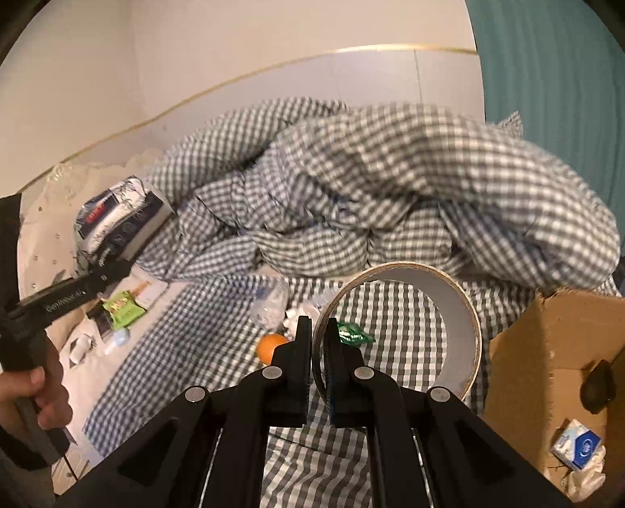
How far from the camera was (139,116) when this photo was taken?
125.4cm

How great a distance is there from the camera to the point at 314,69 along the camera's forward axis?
985 millimetres

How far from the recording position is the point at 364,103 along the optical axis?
3.405 feet

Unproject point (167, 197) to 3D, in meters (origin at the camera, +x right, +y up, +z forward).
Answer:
(-0.329, 0.131, 0.488)

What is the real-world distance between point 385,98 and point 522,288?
1.052m

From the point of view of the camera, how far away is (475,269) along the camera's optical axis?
1.314 ft

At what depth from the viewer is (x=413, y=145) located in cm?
31.0

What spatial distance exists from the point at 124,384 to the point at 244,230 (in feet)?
1.498

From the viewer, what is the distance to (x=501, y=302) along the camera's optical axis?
337 millimetres

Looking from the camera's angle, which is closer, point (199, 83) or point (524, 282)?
point (524, 282)

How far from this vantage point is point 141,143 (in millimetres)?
1320

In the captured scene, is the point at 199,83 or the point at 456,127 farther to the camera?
the point at 199,83

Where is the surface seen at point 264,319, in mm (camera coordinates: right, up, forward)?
(-88, -121, 443)

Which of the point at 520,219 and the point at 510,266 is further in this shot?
the point at 510,266

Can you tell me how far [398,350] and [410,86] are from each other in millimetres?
1152

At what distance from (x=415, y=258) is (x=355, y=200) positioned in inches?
5.98

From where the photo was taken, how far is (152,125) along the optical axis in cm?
136.3

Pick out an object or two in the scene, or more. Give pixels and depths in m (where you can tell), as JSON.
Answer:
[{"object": "green wrapper", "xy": [351, 334], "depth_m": 0.361}, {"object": "cardboard box", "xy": [558, 352]}, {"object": "clear bottle", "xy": [270, 308]}, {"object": "small blue-and-white pack", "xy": [576, 449]}, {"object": "tape roll", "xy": [401, 332], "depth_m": 0.372}]
